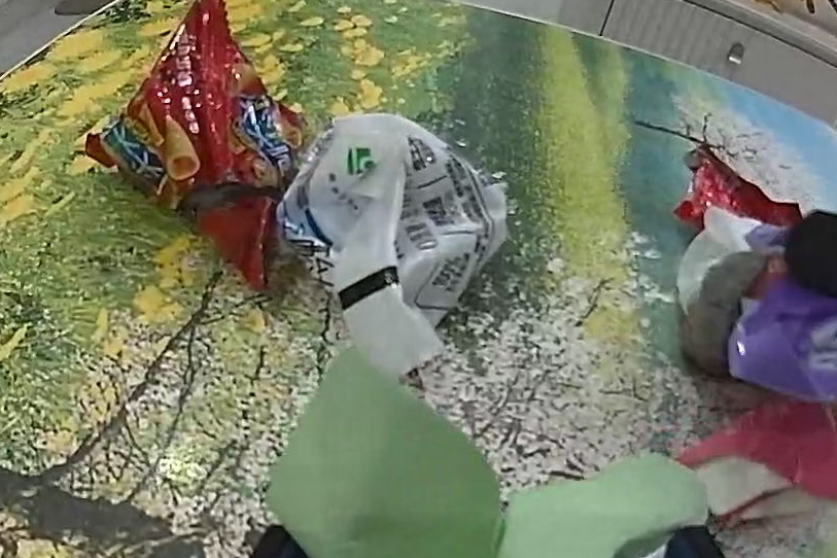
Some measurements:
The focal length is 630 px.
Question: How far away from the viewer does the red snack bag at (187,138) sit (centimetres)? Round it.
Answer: 15

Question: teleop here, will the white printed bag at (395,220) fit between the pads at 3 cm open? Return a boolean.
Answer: False

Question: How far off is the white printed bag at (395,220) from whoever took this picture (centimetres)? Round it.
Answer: 16

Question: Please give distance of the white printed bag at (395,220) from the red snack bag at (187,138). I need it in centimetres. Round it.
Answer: 6

